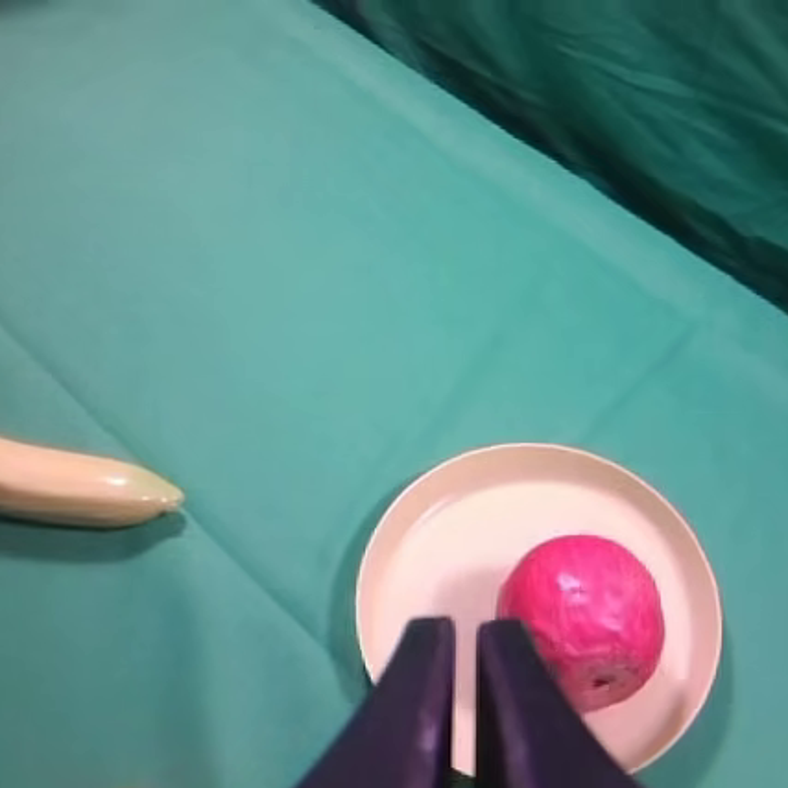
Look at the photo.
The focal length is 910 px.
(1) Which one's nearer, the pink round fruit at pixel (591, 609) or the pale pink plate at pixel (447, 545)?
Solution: the pink round fruit
